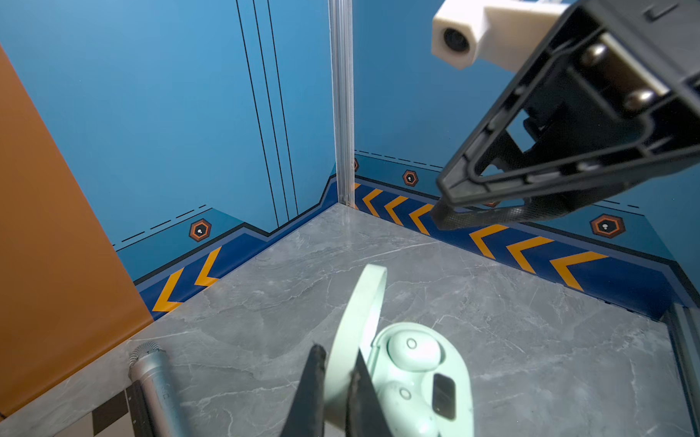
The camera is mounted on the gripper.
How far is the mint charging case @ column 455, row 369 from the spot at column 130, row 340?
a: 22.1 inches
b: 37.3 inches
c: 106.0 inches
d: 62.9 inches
a
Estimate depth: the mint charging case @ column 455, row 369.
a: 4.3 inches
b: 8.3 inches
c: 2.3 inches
a
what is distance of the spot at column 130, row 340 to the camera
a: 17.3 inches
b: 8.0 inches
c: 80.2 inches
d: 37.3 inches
a
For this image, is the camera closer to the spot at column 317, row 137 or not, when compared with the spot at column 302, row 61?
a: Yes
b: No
b
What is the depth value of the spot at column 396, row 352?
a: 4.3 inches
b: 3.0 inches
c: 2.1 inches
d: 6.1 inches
a
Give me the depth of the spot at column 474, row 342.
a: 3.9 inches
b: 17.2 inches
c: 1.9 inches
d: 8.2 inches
b
